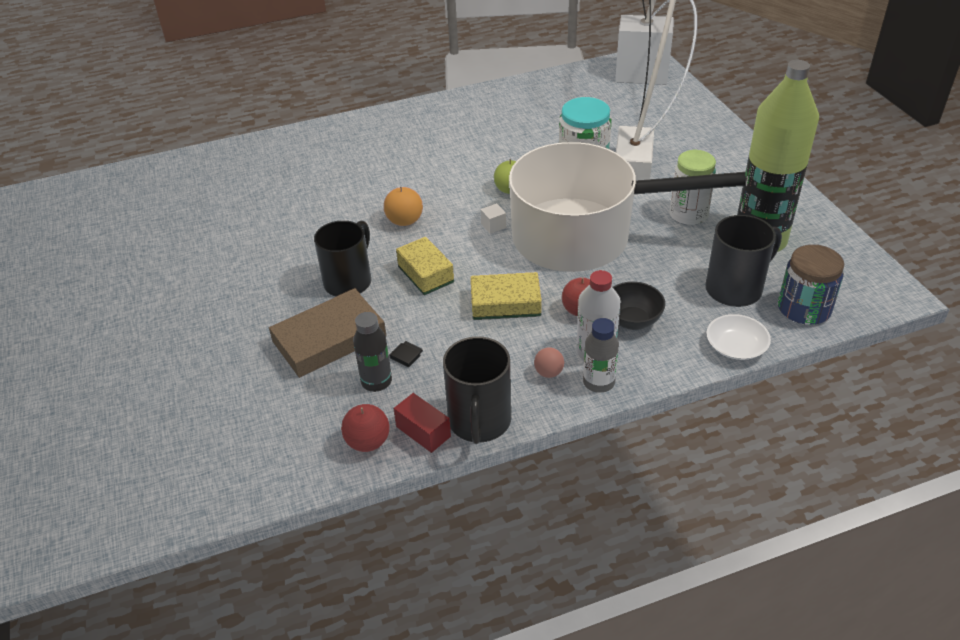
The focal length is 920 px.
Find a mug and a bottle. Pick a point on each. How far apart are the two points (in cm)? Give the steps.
Mug: pixel (739, 267), depth ≈ 135.2 cm
Bottle: pixel (780, 151), depth ≈ 135.9 cm
Difference in the image plane ≈ 18.2 cm
Depth difference = 135.9 − 135.2 = 0.7 cm
Distance = √(difference in the image plane² + depth difference²) = √(18.2² + 0.7²) = 18.2 cm
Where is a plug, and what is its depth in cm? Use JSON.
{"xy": [406, 353], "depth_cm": 134.5}
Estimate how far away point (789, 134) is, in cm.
133.7
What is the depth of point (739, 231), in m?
1.410
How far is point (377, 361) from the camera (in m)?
1.266
